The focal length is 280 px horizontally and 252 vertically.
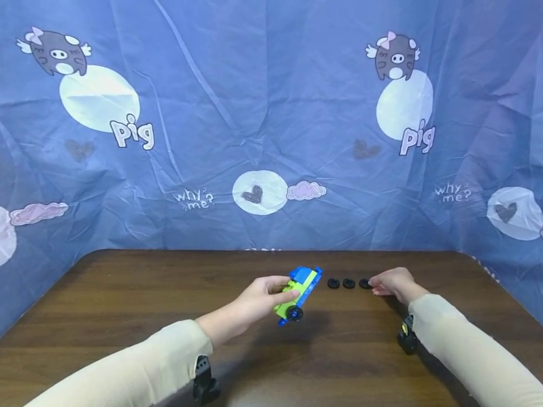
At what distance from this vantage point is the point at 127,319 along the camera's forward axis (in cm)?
56.0

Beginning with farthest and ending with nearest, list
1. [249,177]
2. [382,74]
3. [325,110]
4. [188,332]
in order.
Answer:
[249,177], [325,110], [382,74], [188,332]

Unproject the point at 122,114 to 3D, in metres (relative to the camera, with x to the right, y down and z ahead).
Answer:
(-0.299, -0.199, 0.596)

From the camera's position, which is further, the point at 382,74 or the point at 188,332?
the point at 382,74

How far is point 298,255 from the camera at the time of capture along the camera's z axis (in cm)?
76.2

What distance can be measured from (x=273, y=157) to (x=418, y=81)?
0.314m

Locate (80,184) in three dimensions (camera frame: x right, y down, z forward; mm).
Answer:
(-386, -42, 605)

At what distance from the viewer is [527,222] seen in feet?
1.760

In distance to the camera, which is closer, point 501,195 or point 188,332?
point 188,332

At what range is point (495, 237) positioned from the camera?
0.633 meters

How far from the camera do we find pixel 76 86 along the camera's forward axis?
1.836ft

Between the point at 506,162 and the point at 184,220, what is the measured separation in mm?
714

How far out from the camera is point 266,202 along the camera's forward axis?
662 mm

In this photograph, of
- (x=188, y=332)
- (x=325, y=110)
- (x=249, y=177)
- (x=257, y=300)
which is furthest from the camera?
(x=249, y=177)

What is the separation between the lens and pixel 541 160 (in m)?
0.488

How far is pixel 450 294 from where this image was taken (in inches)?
24.01

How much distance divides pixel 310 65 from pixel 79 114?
462 millimetres

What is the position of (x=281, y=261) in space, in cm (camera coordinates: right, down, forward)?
(2.6, 16.6, 74.1)

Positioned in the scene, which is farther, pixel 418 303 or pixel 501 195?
pixel 501 195

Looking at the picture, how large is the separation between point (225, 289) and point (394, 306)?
0.368 meters

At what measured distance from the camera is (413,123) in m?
0.544

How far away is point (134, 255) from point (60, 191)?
0.238m

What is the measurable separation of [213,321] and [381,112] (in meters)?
0.482
